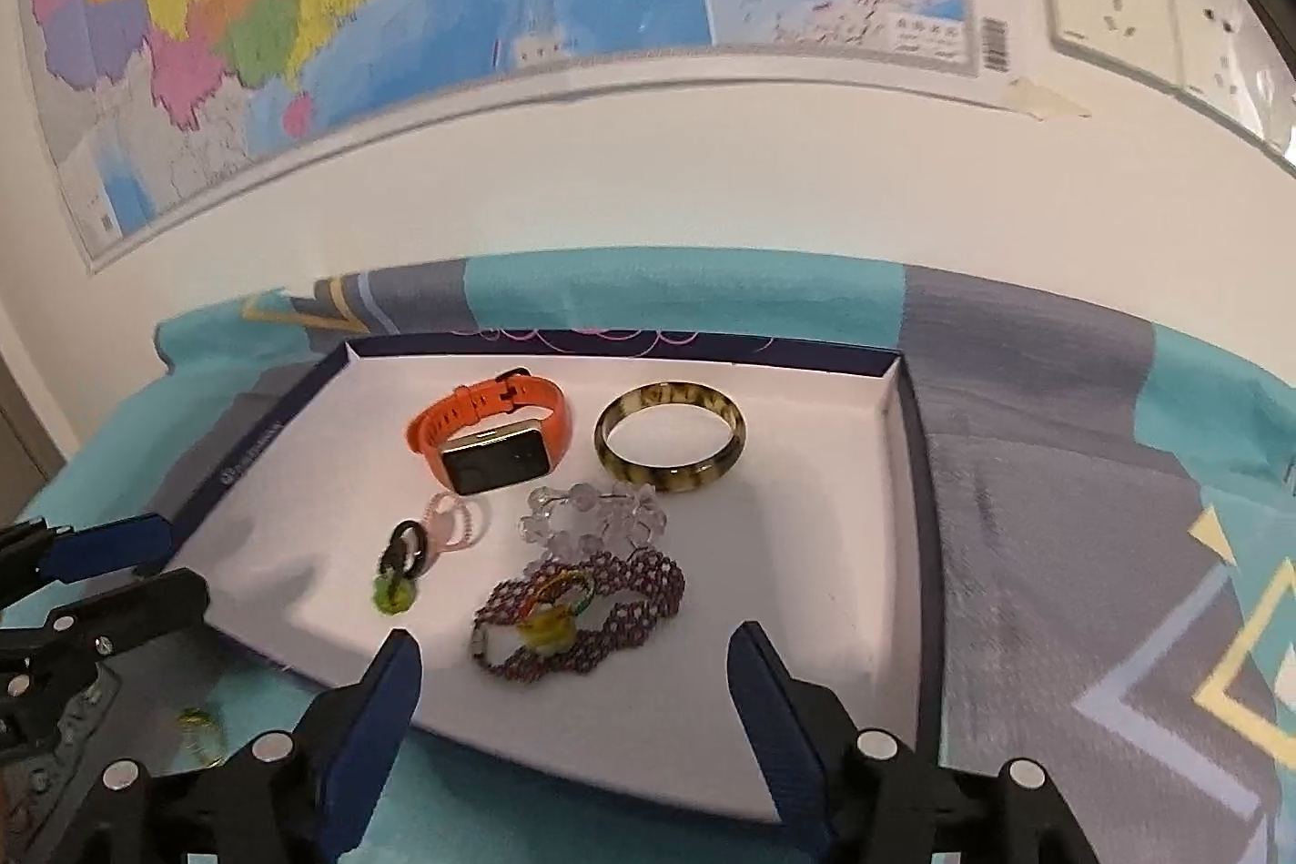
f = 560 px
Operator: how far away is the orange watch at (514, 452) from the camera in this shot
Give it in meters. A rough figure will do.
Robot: 0.22 meters
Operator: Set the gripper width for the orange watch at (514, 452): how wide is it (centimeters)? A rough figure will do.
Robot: 6 centimeters
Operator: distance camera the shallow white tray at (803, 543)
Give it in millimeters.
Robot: 179 millimeters
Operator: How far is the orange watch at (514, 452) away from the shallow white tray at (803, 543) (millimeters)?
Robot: 113 millimeters
